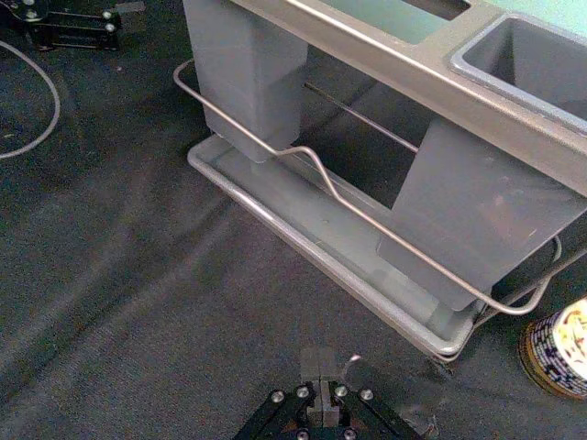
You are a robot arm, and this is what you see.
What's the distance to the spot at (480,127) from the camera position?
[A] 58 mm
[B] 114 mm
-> [B] 114 mm
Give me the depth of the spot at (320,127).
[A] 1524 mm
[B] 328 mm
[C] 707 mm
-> [B] 328 mm
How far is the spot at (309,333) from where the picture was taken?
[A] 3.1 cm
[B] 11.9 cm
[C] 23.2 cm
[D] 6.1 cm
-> [C] 23.2 cm
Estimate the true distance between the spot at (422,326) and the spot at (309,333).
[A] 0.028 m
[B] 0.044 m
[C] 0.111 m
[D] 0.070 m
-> [D] 0.070 m
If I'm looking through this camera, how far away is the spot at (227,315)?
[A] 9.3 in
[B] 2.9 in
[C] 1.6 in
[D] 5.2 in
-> [A] 9.3 in
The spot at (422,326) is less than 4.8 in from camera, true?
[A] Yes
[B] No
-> [B] No
